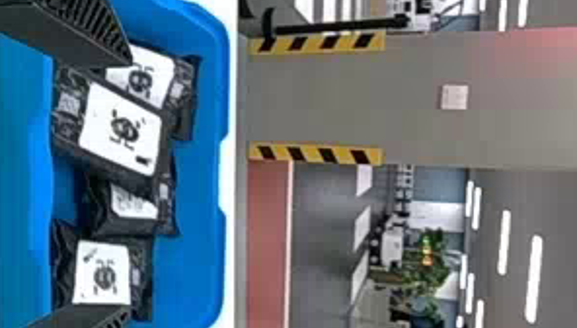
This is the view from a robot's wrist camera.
depth reading for the packets located at (x=123, y=129) - 1.1 ft
depth reading for the bin located at (x=209, y=207) - 1.5 ft
depth reading for the spot at (x=96, y=286) - 1.1 ft
depth reading for the spot at (x=310, y=2) - 12.5 ft
depth reading for the spot at (x=318, y=233) - 14.9 ft
depth reading for the spot at (x=429, y=266) - 30.6 ft
